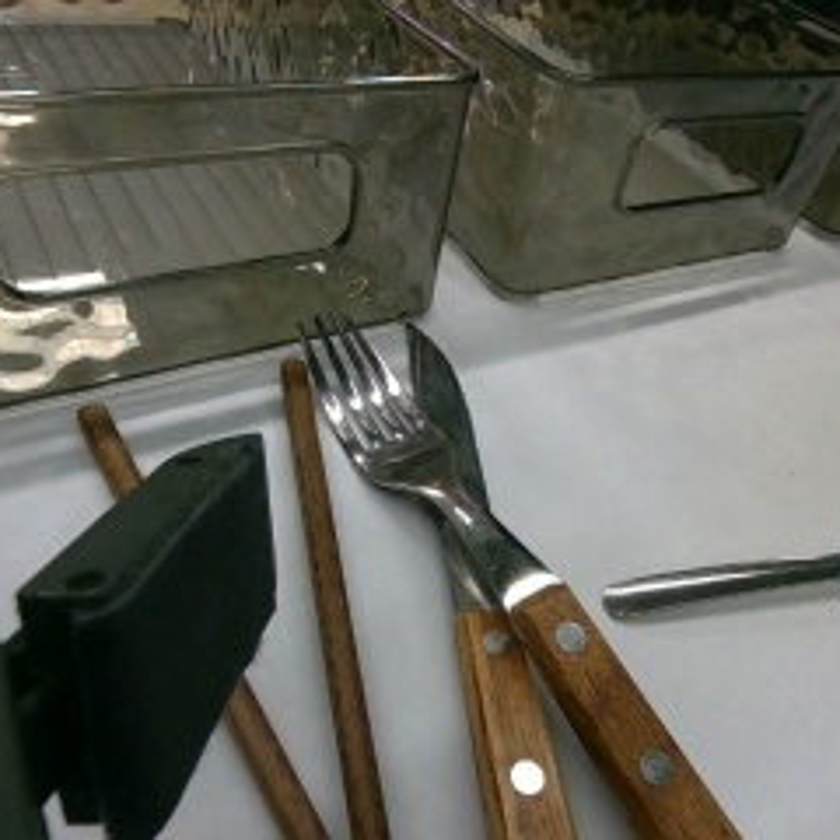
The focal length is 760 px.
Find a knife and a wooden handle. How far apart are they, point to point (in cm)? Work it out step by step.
Knife: pixel (523, 796), depth ≈ 13.1 cm
Wooden handle: pixel (673, 810), depth ≈ 13.0 cm
Difference across the image ≈ 2.6 cm
Depth difference = 13.1 - 13.0 = 0.1 cm
Distance = √(difference across the image² + depth difference²) = √(2.6² + 0.1²) = 2.6 cm
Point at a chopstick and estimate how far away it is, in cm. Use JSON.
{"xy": [260, 747], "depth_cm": 13.6}
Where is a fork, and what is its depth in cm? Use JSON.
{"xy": [400, 449], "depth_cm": 19.7}
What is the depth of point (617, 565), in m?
0.19
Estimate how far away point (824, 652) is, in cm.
17.9
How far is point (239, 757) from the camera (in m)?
0.14
